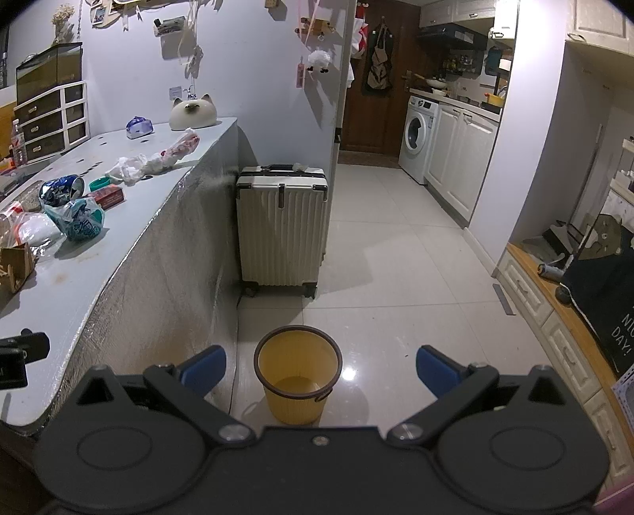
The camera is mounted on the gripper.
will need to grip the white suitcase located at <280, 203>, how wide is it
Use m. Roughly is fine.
About 0.34 metres

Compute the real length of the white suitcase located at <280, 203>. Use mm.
About 517 millimetres

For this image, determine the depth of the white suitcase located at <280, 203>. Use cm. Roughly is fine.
About 105 centimetres

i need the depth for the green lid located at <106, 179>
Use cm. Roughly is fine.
About 47 centimetres

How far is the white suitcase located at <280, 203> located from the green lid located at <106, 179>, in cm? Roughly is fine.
About 66 centimetres

